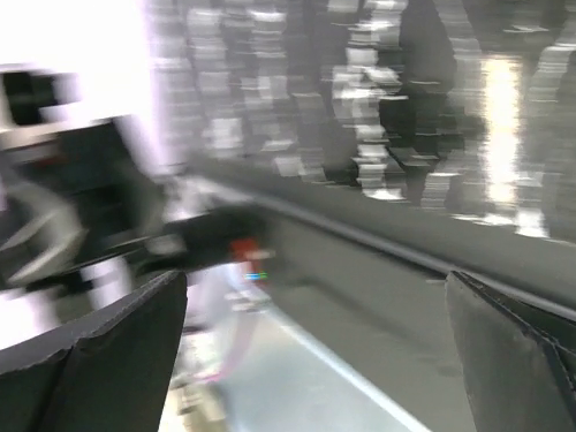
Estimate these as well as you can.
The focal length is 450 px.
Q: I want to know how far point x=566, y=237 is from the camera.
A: Depth: 187 mm.
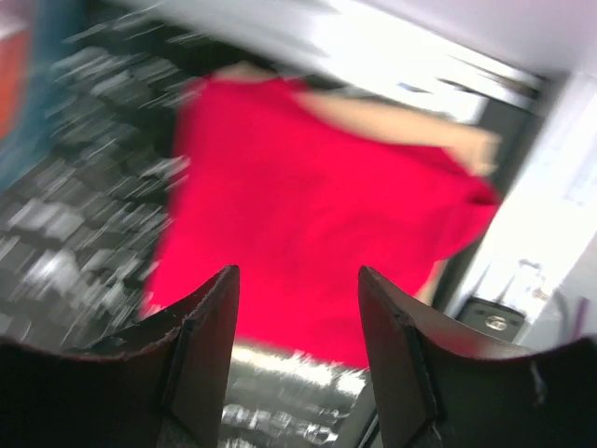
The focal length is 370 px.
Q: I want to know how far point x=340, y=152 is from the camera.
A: Depth: 288 mm.
